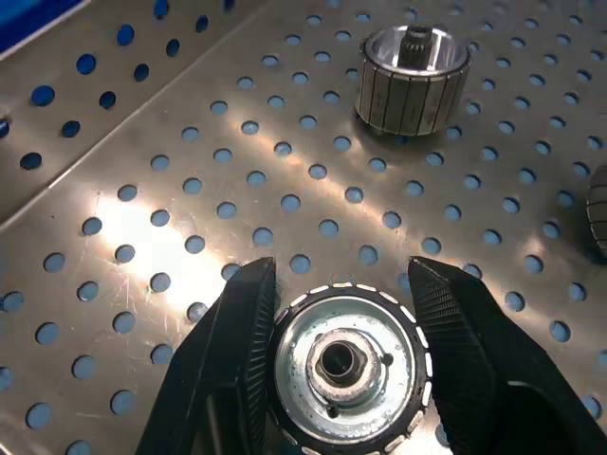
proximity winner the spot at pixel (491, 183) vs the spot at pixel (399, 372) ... the spot at pixel (399, 372)
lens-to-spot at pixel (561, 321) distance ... 12.0 cm
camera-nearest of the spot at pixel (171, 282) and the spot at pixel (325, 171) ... the spot at pixel (171, 282)
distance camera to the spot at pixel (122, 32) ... 12.9 cm
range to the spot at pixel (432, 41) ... 12.8 cm
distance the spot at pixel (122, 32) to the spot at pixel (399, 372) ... 13.9 cm
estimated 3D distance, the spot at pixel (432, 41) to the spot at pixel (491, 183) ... 5.5 cm
